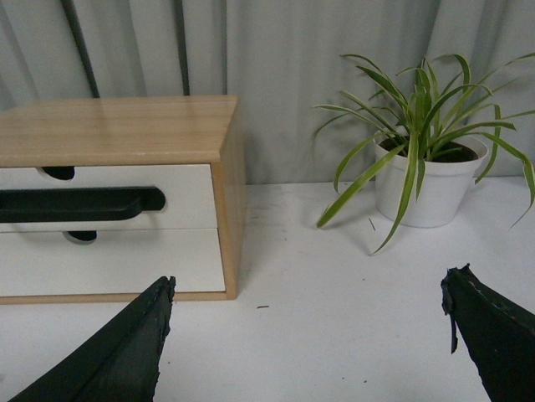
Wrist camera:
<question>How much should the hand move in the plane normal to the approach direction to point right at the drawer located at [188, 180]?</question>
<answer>9.1cm left, 8.0cm down</answer>
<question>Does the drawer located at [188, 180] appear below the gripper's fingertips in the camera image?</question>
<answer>no</answer>
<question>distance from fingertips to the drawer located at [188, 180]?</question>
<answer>26.4cm</answer>
